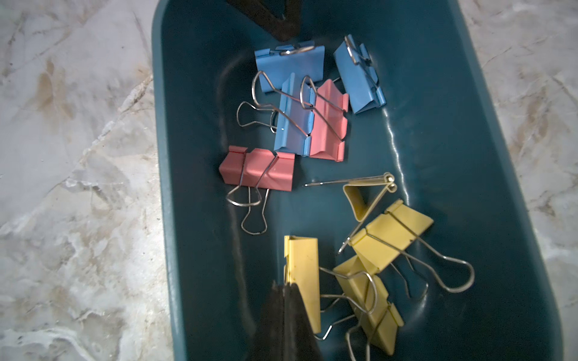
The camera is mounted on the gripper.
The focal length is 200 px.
Let me know the depth of the yellow clip at <302, 266>.
About 11.9 centimeters
Let me know the depth of the point at <207, 275>.
About 10.9 centimeters
Let me know the depth of the point at <151, 202>.
About 15.7 centimeters
Let me know the depth of the point at <212, 56>.
About 14.6 centimeters
Let me know the depth of the point at <517, 248>.
About 9.4 centimeters
Let me know the depth of the point at <256, 322>.
About 14.2 centimeters
For this image, determine the depth of the point at <286, 170>.
About 14.0 centimeters
How far into the scene is the point at <76, 230>, counting from the camera?
About 15.4 centimeters
